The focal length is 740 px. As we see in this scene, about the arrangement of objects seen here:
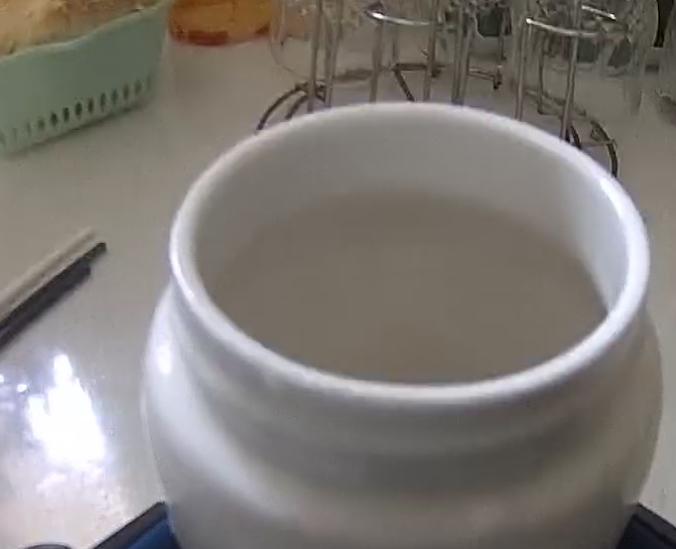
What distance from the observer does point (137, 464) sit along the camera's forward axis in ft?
0.720

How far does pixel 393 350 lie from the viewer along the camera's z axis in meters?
0.126

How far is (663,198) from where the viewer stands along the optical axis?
32.3 cm

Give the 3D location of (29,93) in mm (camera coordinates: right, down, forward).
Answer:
(-149, -89, 330)

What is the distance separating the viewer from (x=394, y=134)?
0.110m

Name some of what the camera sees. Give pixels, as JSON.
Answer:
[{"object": "mug", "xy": [402, 377]}]

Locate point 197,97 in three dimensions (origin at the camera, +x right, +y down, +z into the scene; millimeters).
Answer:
(-79, -100, 403)

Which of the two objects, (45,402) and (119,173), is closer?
(45,402)

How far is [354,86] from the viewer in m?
0.394

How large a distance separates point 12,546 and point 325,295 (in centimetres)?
14.5

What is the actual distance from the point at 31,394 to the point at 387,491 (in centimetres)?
20.2

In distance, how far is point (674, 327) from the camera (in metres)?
0.259

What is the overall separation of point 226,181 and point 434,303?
0.042 m

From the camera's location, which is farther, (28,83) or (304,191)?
(28,83)

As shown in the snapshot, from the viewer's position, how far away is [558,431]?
76 millimetres

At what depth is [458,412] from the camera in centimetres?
7.0

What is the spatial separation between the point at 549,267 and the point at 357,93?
297mm

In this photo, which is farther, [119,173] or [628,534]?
[119,173]
